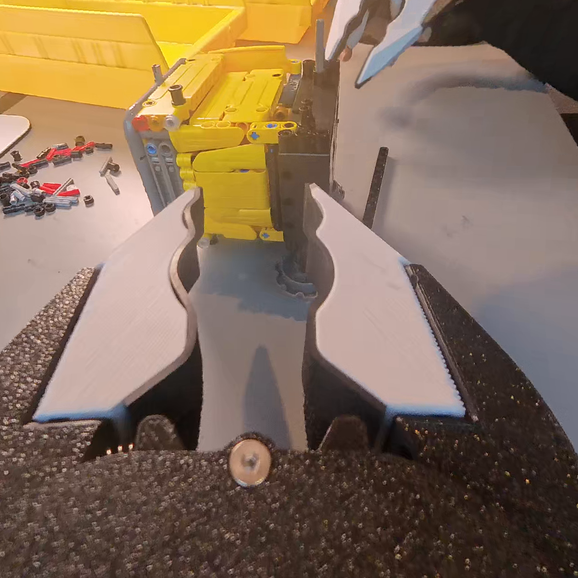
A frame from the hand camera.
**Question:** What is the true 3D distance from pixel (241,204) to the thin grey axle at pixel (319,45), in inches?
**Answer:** 4.1 inches

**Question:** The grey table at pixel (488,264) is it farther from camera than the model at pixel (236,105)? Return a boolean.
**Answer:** True

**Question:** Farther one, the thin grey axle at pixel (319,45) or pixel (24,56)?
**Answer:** Pixel (24,56)

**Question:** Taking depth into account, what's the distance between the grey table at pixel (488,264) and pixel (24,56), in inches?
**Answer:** 18.8 inches

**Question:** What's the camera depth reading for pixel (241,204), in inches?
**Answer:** 7.7 inches

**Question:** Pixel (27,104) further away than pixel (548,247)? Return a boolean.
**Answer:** True

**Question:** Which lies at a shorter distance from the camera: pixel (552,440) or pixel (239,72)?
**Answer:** Pixel (552,440)

